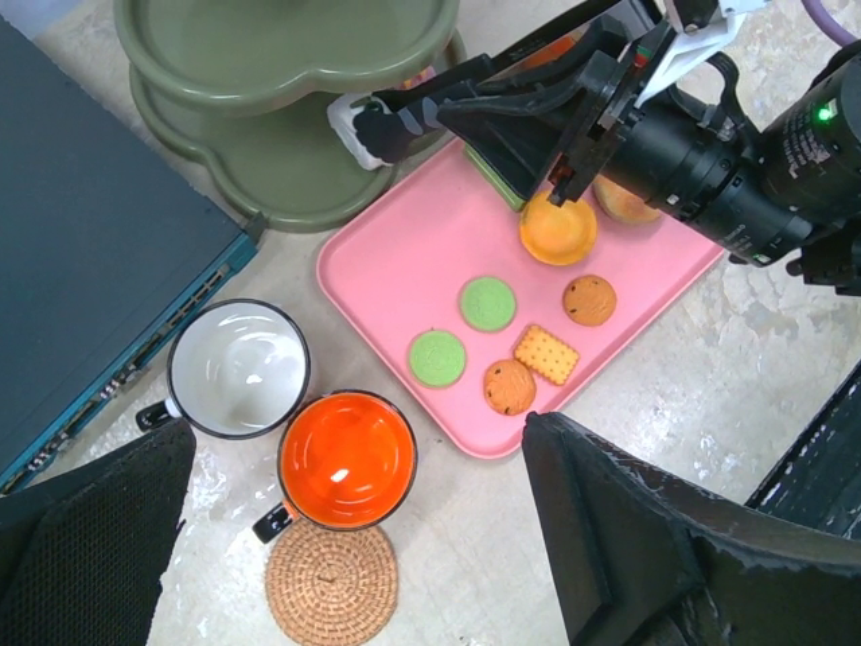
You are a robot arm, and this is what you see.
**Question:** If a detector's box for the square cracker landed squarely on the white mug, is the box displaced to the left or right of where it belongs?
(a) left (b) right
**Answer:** a

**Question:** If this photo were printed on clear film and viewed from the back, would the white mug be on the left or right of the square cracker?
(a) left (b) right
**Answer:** b

